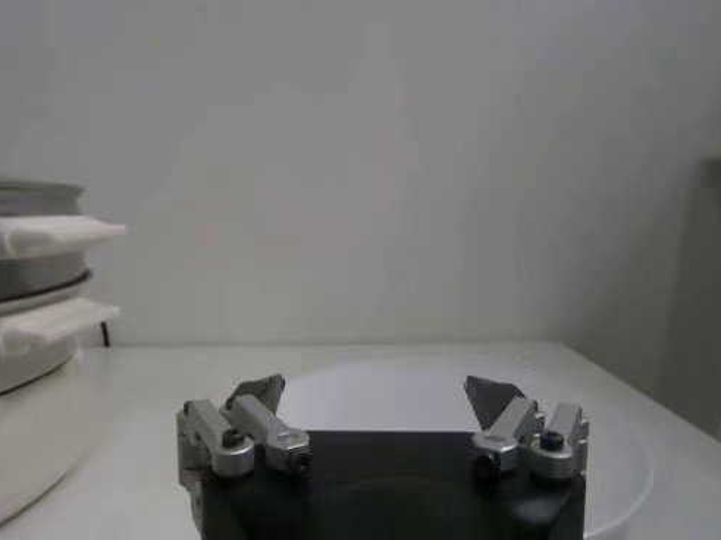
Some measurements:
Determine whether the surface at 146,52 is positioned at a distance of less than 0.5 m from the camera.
Nope.
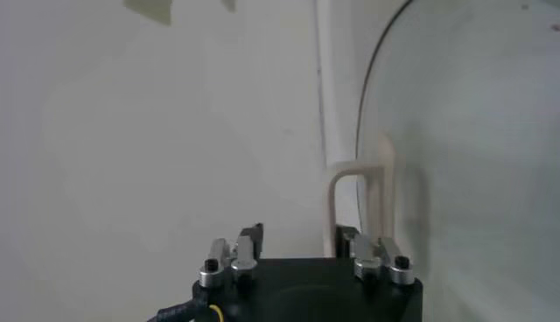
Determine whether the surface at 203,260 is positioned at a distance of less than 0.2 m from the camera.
Nope.
